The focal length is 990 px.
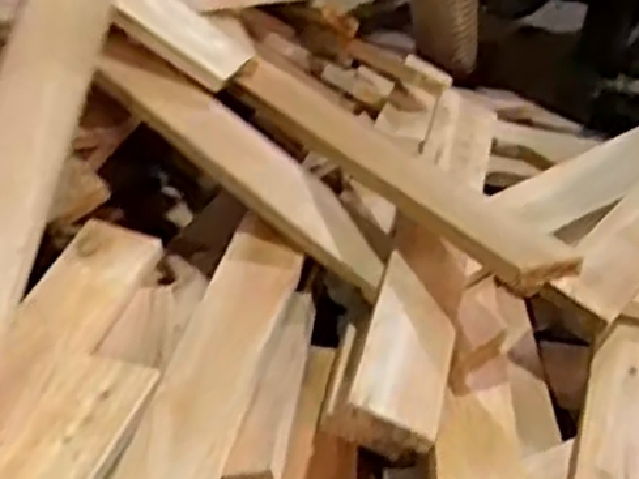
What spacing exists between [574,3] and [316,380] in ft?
5.30

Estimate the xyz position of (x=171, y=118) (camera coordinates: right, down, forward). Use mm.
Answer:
(-141, -116, 970)

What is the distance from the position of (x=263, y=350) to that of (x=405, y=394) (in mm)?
140

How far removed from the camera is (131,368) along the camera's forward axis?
77.8cm

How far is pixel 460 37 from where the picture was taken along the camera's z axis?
2.02m

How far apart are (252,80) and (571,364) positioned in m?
0.44

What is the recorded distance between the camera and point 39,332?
81.1 cm

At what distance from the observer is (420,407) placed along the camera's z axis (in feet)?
2.39

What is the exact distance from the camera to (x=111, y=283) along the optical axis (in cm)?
84.3

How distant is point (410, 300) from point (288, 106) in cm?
31.0

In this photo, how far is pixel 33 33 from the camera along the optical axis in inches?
35.29

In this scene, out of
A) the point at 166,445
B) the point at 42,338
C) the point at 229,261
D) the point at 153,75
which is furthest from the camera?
the point at 153,75

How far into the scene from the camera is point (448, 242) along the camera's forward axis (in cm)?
85.6

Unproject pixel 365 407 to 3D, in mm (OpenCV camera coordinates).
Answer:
(33, 122, 712)

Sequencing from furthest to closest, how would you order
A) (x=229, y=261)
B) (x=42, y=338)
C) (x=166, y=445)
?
(x=229, y=261) → (x=42, y=338) → (x=166, y=445)

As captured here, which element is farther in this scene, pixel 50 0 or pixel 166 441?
pixel 50 0

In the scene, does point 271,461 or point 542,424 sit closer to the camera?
point 271,461

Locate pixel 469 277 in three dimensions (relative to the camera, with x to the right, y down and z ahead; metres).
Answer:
(0.129, 0.033, 0.843)

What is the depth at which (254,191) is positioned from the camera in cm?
91.2

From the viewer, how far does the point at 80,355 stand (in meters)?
0.80

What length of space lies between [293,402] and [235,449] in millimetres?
79

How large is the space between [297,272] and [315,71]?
359 mm

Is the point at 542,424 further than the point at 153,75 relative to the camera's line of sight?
No
